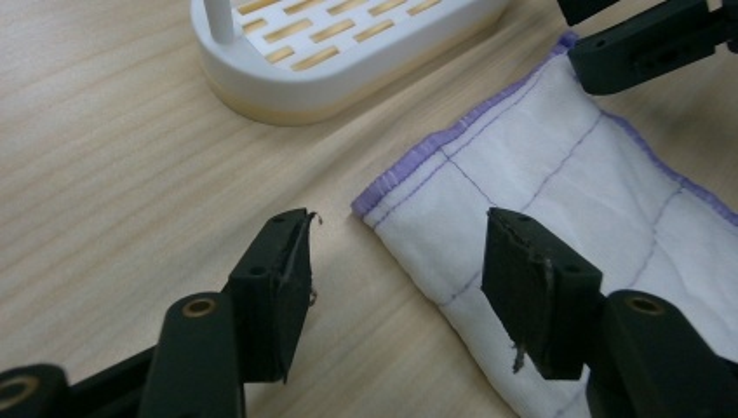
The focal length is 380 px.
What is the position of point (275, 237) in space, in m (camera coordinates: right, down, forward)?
(-0.020, 0.006, 0.083)

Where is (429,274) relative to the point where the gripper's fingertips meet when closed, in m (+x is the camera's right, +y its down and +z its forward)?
(0.011, 0.015, 0.017)

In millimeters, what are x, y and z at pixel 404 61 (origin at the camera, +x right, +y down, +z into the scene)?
(15, -62, 160)

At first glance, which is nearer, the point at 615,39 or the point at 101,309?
the point at 101,309

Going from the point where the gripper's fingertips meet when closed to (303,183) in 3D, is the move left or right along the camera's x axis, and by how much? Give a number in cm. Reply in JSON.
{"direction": "left", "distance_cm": 3.3}

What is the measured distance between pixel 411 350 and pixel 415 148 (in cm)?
7.3

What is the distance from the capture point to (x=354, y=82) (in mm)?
144

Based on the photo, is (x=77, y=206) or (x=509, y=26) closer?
(x=77, y=206)

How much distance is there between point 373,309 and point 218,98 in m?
0.10

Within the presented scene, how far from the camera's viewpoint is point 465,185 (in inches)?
5.67

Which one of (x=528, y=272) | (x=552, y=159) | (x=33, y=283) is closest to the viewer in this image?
(x=528, y=272)

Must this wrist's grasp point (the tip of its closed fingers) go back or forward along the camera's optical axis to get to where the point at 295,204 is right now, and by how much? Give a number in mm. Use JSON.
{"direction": "forward", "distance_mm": 21}

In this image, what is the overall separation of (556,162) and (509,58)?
62 mm

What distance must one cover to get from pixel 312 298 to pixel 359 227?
3.0 centimetres

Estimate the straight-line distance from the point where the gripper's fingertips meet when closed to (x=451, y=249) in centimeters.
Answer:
3.0

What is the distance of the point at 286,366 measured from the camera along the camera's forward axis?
0.07 m

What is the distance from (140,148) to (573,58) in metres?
0.18

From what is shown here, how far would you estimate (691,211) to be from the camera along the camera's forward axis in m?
0.16

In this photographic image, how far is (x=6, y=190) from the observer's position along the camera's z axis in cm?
11.9

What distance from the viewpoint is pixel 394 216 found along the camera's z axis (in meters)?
0.13

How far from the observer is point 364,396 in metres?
0.11

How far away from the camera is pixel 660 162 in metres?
0.17

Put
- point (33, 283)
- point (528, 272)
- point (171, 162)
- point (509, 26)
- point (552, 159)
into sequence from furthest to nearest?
point (509, 26) > point (552, 159) > point (171, 162) > point (33, 283) > point (528, 272)

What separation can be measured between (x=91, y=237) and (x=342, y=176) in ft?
0.27

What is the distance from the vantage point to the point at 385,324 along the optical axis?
0.12 meters

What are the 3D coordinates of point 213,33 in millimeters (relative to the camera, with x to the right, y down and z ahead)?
(-51, -57, 123)

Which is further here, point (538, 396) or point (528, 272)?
point (538, 396)
